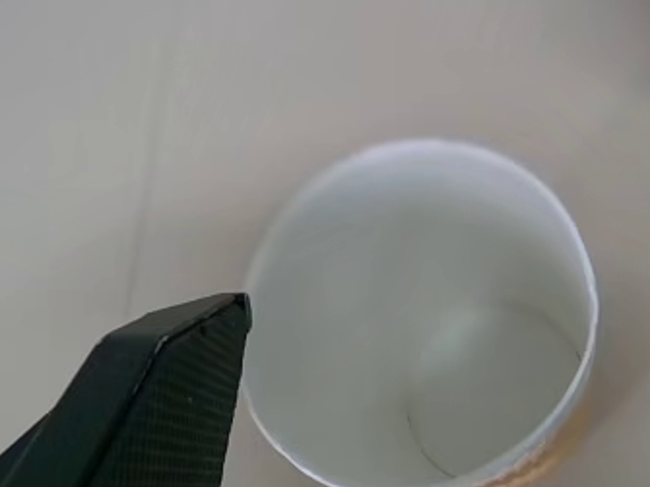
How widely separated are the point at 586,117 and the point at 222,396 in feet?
0.59

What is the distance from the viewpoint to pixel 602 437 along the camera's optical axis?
0.20 m

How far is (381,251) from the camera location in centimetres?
17.6

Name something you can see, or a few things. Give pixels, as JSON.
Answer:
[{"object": "cup", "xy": [422, 319]}]

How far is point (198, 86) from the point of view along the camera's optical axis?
312 millimetres

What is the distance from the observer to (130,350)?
78 mm

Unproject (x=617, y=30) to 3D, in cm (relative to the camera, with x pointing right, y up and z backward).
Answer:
(9.6, 7.0, -24.2)

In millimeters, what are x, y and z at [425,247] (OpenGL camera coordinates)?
(24, -1, -181)

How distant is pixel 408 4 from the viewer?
0.28 meters

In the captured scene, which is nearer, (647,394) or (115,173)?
(647,394)

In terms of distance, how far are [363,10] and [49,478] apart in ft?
0.83

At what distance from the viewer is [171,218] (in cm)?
29.3

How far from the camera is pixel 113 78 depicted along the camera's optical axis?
33.4 centimetres

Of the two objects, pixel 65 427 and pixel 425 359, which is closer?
pixel 65 427

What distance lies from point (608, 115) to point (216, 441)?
18.4 centimetres

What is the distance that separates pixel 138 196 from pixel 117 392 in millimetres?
240

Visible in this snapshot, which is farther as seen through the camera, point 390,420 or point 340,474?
point 390,420

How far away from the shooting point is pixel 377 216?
168mm
